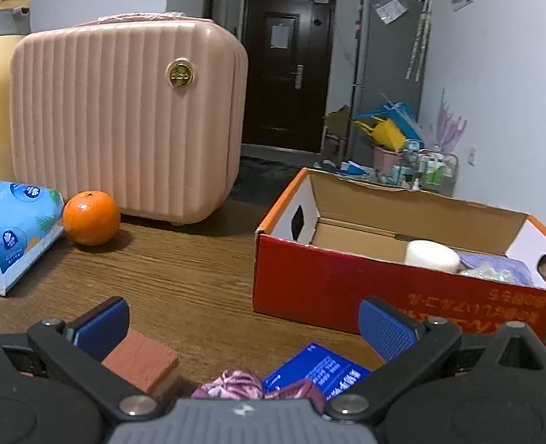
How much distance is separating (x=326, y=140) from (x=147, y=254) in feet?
14.008

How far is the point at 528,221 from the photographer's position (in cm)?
40.2

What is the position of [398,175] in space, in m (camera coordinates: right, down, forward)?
(0.807, -0.292, 2.217)

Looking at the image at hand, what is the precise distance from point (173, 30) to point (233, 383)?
1.069ft

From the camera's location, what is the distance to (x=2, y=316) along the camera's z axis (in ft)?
0.724

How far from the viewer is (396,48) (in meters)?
2.538

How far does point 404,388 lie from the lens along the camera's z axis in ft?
0.222

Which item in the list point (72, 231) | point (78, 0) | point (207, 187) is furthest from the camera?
point (78, 0)

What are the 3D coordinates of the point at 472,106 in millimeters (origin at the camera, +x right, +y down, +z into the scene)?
(1070, -598, 1644)

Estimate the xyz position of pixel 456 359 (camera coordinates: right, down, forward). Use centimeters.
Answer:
(5.3, 3.9, 8.8)

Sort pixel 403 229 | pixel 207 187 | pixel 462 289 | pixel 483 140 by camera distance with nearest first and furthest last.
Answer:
pixel 462 289 → pixel 207 187 → pixel 403 229 → pixel 483 140

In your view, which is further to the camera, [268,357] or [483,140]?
[483,140]

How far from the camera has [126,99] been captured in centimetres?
35.3

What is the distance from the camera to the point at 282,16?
408.4cm

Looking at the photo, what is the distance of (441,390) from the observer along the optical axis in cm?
6.3

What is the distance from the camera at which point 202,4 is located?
290.7 cm

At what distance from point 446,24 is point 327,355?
256.7cm

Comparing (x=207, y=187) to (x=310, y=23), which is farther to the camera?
(x=310, y=23)

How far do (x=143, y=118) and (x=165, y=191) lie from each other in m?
0.085

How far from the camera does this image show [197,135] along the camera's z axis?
0.361 metres

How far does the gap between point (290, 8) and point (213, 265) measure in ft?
15.085

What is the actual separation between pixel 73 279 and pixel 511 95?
162.8 centimetres

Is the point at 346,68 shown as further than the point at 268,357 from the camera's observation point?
Yes
